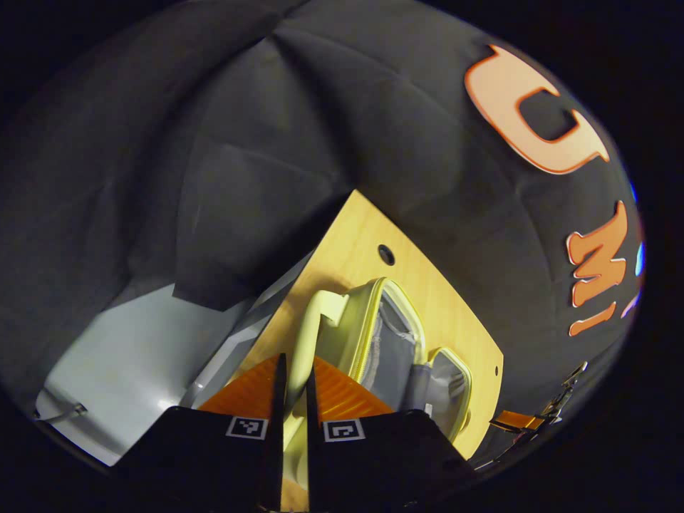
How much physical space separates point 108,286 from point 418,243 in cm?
103.2

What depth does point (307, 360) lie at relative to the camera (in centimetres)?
12.2

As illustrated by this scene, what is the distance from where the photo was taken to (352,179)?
56.9cm

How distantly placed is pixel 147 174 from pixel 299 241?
499 millimetres

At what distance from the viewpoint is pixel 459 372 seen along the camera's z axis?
1.340 feet

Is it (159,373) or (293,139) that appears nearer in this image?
(293,139)

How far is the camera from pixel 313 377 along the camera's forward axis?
0.353 ft

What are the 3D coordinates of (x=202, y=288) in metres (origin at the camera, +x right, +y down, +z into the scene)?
(-0.592, 0.161, 0.837)

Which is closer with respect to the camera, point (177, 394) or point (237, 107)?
point (237, 107)

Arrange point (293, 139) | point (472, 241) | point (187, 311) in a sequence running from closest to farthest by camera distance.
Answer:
point (293, 139)
point (472, 241)
point (187, 311)

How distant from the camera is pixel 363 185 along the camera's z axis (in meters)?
0.574

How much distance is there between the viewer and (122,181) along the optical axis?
10.45 inches

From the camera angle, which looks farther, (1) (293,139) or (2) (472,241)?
(2) (472,241)

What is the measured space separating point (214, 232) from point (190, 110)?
0.430m

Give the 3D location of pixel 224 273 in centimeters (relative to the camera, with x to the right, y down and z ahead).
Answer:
(-44.5, 7.3, 77.9)

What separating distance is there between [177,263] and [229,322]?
17.27 inches

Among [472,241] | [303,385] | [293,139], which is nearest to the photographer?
[303,385]

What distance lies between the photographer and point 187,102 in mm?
260

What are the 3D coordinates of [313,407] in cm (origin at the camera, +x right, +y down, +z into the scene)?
(-0.9, 7.5, 7.9)

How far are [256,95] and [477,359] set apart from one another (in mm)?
1075

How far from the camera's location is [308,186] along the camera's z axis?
0.576m

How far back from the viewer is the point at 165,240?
0.582 meters

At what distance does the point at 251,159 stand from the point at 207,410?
559 millimetres
